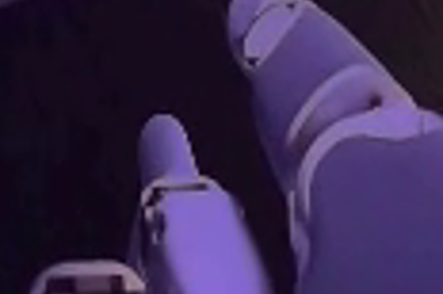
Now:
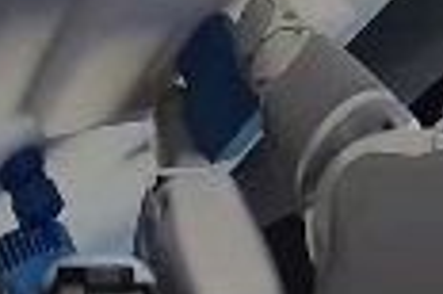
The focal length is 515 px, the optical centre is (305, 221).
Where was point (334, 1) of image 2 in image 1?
out of view
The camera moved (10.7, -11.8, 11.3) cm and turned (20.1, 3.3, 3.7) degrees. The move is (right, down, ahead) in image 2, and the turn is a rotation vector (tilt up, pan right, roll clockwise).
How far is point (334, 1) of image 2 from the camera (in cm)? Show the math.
In image 1: out of view, so can't triangulate
Estimated depth ≈ 18.4 cm
